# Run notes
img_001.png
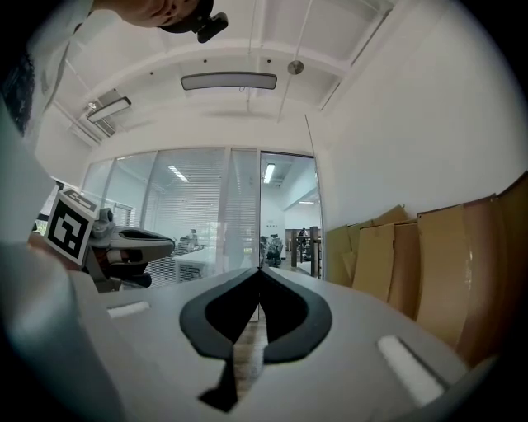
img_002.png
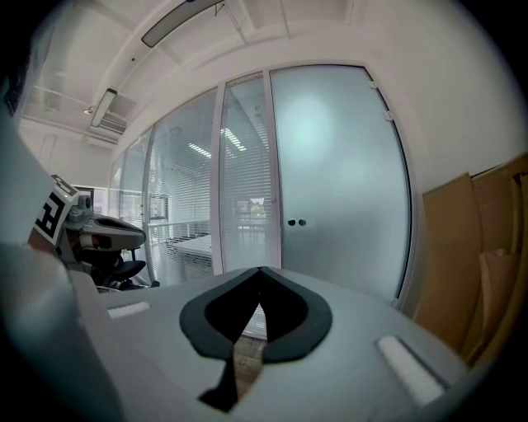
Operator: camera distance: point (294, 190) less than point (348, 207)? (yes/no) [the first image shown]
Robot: no
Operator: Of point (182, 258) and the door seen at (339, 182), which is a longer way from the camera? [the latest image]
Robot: The farther one is point (182, 258).
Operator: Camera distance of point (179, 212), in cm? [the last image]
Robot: 92 cm from the camera.
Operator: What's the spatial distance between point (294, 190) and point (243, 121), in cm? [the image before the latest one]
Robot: Somewhere around 240 cm.
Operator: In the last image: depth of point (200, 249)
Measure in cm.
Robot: Roughly 87 cm.
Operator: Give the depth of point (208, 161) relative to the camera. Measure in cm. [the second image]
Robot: 84 cm or so.
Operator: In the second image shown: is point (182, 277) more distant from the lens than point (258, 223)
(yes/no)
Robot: yes
